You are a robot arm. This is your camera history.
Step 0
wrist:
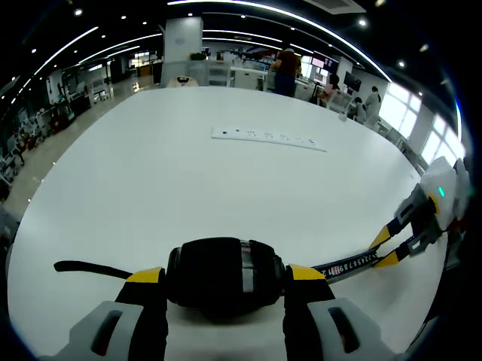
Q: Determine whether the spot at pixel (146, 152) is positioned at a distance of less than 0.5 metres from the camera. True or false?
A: True
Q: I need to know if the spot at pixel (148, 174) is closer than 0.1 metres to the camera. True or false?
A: False
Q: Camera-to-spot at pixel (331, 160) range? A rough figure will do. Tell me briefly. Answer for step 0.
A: The depth is 0.33 metres.
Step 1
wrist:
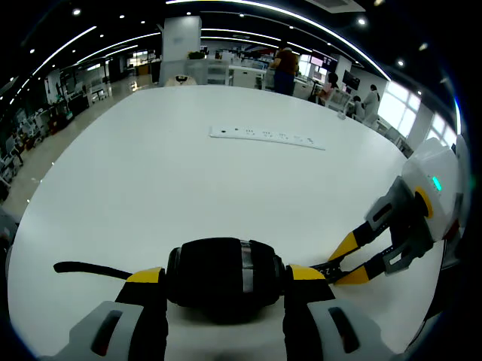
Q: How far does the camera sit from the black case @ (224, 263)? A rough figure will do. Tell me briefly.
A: Looks like 0.08 metres.
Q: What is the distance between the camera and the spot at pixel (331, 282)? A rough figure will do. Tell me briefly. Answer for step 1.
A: Somewhere near 0.14 metres.
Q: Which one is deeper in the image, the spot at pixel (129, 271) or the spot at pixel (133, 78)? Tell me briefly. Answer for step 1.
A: The farther one is the spot at pixel (133, 78).
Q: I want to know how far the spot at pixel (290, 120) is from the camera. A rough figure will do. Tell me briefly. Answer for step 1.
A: Roughly 0.46 metres.
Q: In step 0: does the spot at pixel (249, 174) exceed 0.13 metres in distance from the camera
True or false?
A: True
